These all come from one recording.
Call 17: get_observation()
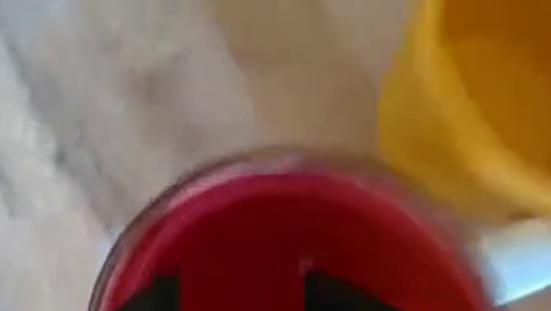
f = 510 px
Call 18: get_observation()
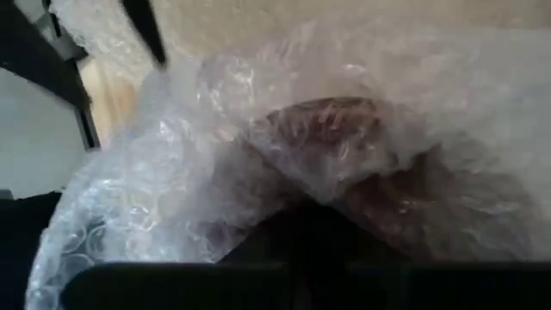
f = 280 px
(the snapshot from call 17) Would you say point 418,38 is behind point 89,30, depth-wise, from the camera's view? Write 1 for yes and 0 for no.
0

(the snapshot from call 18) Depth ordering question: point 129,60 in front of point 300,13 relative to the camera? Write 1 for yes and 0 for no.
0

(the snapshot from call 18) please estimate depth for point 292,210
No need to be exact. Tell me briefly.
0.09 metres.

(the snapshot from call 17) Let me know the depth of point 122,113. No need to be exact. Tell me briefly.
Depth: 0.22 metres.

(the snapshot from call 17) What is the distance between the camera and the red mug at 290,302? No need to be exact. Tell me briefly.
About 0.11 metres from the camera.

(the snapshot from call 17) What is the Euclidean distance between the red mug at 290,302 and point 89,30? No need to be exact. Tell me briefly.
Somewhere around 0.17 metres.

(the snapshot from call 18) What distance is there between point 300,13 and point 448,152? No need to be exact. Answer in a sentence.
It's about 0.11 metres.

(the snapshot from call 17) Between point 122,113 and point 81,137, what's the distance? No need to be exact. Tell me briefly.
Looks like 0.02 metres.

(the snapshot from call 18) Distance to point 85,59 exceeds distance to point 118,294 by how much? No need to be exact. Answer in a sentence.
Point 85,59 is 0.18 metres farther back.

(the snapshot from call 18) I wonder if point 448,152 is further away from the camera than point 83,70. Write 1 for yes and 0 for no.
0

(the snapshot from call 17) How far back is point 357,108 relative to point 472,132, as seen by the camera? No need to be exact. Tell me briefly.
0.10 metres, approximately.

